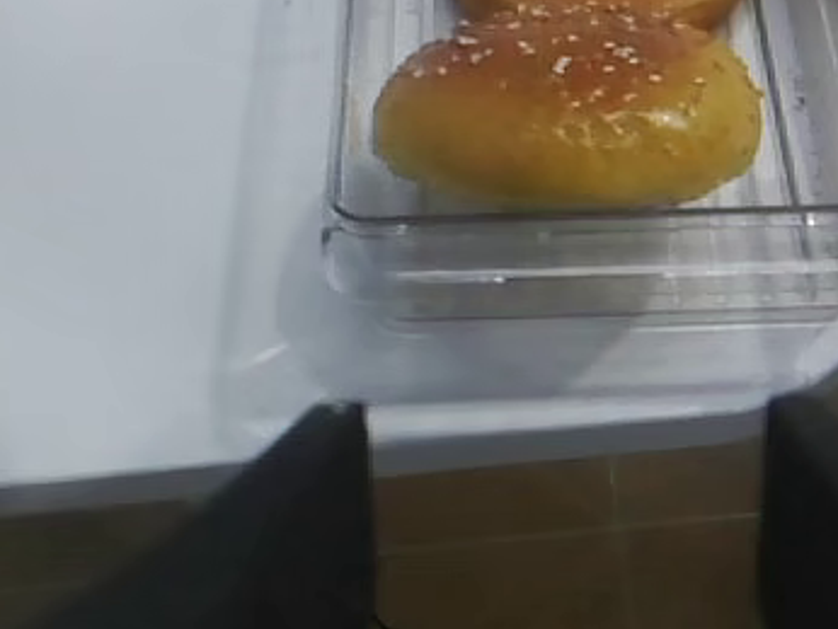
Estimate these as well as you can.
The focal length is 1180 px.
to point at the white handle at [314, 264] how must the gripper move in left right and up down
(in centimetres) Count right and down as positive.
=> Not in view.
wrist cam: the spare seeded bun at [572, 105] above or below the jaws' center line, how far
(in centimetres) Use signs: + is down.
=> -0.8
